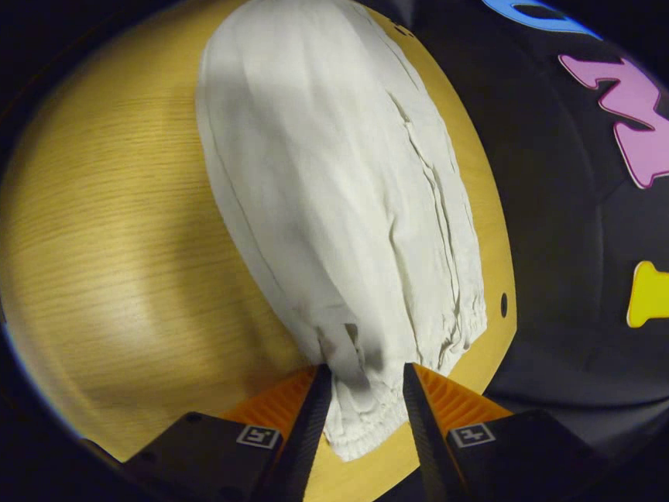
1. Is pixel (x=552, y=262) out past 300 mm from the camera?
Yes
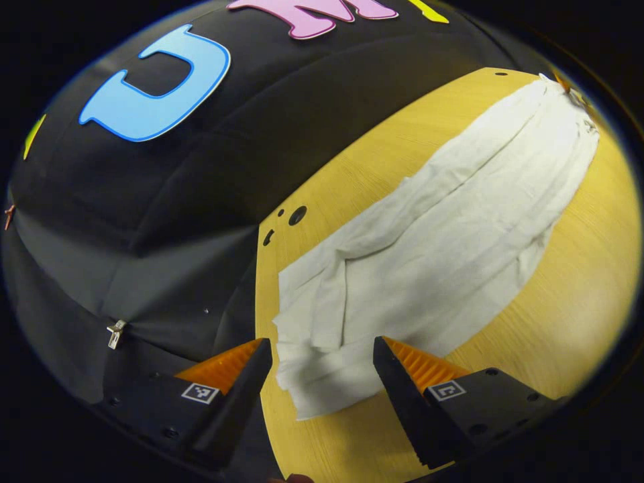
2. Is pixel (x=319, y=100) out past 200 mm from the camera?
Yes
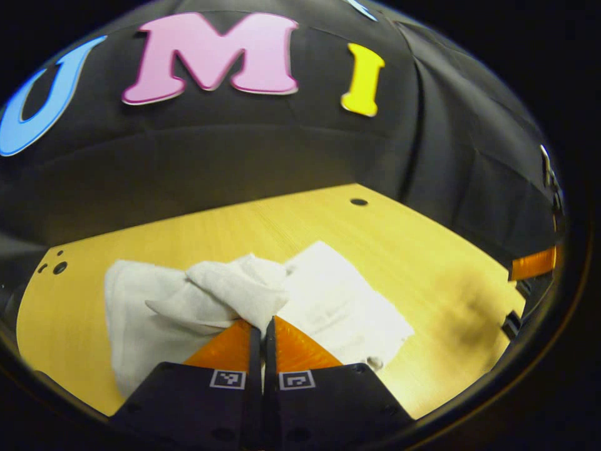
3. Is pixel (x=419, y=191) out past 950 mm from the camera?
No
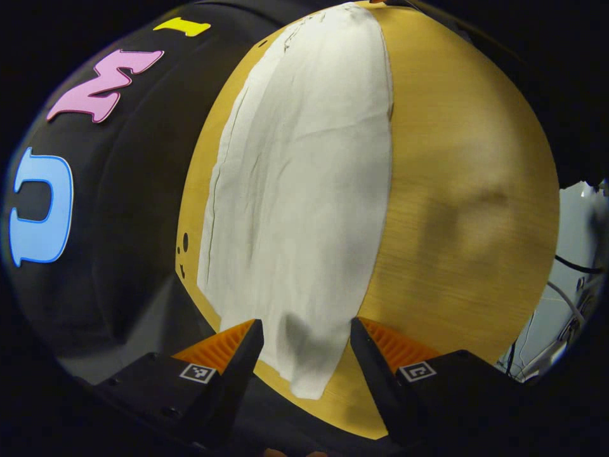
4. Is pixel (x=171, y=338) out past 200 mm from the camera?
Yes
